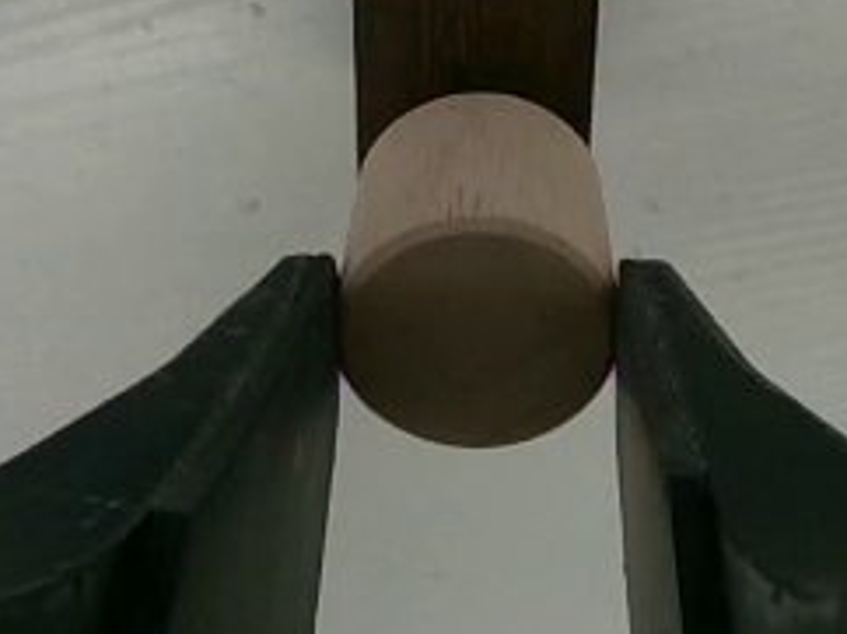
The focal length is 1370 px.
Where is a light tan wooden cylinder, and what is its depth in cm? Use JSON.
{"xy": [474, 292], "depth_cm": 13.8}
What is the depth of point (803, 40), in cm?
25.2
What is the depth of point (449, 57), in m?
0.17
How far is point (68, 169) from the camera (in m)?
0.26
